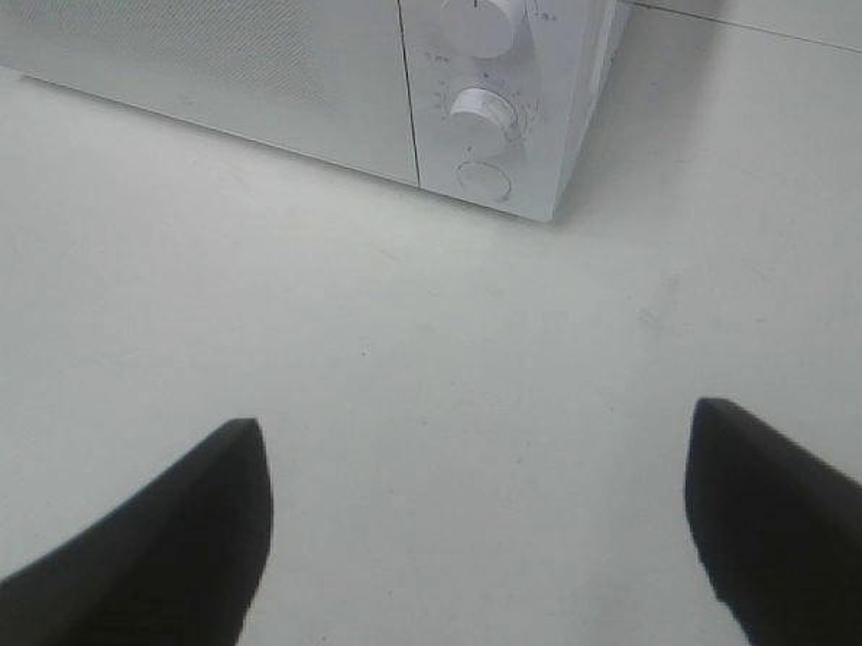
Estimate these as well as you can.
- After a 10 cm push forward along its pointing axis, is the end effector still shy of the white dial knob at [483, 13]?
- Yes
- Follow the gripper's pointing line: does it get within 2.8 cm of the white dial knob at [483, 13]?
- No
